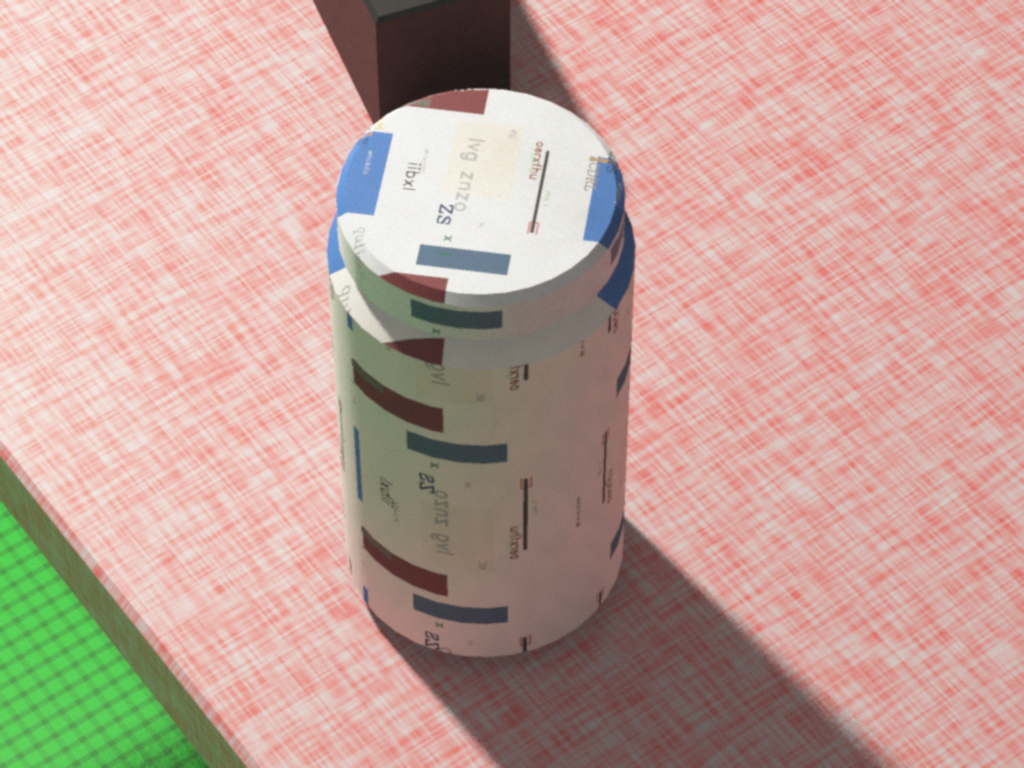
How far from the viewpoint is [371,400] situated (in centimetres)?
77.9

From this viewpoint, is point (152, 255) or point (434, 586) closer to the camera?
point (434, 586)

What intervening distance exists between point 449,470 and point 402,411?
20mm

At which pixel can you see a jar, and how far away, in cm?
[482, 369], 75.4 cm

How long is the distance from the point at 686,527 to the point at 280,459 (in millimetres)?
105

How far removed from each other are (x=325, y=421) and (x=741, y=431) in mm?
107

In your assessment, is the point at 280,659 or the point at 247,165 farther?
the point at 247,165

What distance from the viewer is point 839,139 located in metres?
0.954

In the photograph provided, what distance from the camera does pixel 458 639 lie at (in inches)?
32.95

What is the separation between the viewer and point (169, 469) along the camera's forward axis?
2.901ft

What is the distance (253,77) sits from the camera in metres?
0.968

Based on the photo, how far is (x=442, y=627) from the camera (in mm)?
835

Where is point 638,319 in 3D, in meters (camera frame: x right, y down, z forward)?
(0.033, -0.017, 0.915)

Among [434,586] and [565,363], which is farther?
[434,586]

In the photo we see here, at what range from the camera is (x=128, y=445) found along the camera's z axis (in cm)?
88.9

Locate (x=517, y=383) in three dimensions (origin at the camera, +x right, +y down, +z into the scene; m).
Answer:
(0.001, 0.000, 0.759)

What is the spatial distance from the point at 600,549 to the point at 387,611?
55 mm

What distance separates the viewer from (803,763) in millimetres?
830
